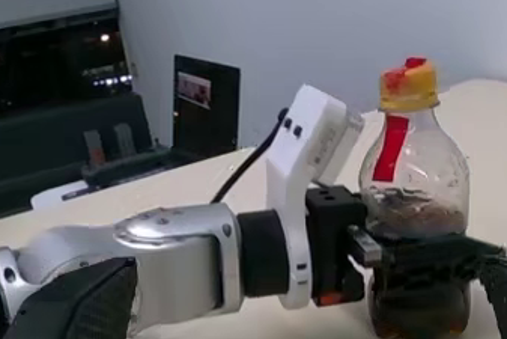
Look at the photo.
<question>Should a centred tool travel away from or towards the right side of the frame to grab the bottle @ [415, 180]?</question>
<answer>towards</answer>
<question>If the robot must leave behind whichever item appears nearer the bottom of the photo, which of the bottle @ [415, 180] or the yellow cap @ [409, 89] does it take?</question>
<answer>the yellow cap</answer>
